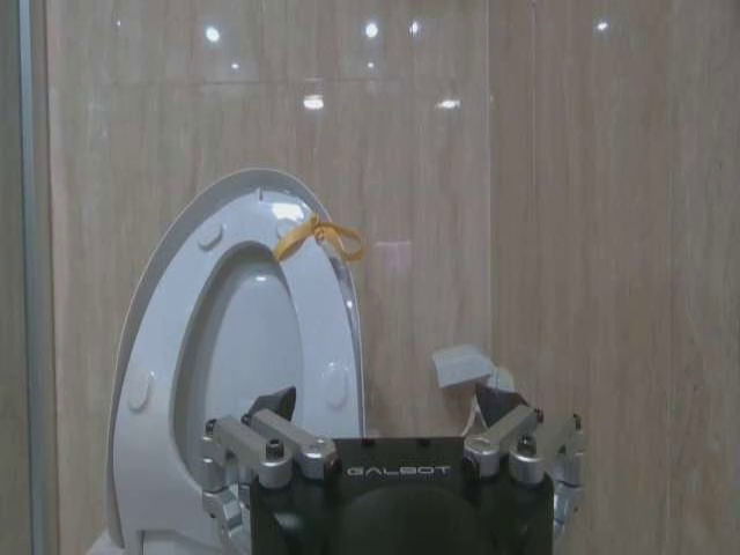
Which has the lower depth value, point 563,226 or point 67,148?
point 563,226
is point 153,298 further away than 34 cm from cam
yes
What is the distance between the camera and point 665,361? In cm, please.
35.6 cm
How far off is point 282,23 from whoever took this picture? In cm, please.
90.3 cm
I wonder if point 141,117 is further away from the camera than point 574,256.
yes
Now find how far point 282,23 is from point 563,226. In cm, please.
73.7 cm
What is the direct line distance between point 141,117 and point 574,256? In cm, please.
97.3 cm
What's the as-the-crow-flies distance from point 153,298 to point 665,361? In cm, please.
69.6 cm
